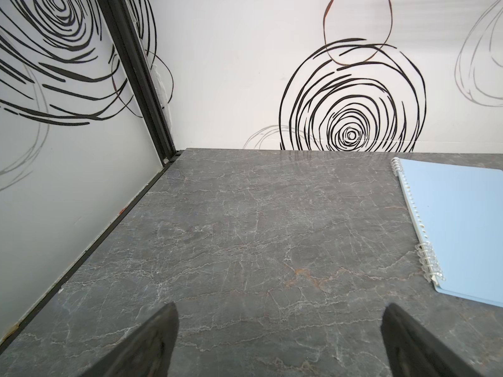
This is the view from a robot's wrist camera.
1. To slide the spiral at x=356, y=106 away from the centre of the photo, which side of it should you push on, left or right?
left
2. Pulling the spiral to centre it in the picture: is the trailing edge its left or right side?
right
